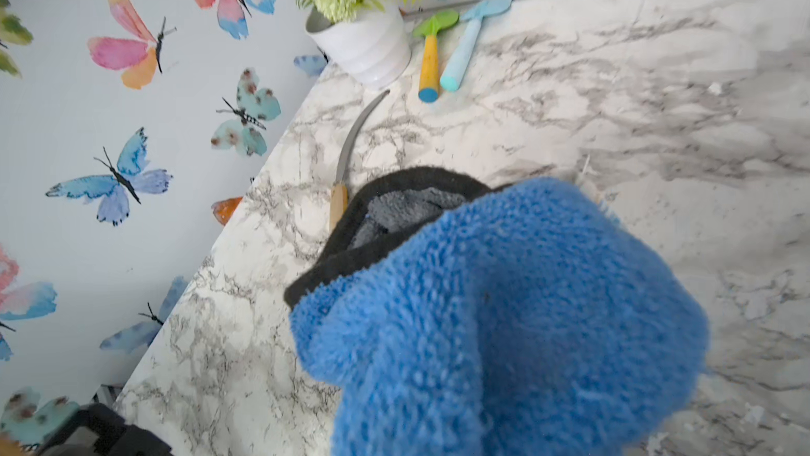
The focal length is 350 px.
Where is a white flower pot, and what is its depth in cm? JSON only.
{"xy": [364, 44], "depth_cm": 45.8}
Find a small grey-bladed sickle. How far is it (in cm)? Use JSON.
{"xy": [351, 137], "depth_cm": 50.1}
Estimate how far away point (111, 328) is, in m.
0.544
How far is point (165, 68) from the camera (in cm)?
53.7
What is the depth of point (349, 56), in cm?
47.3
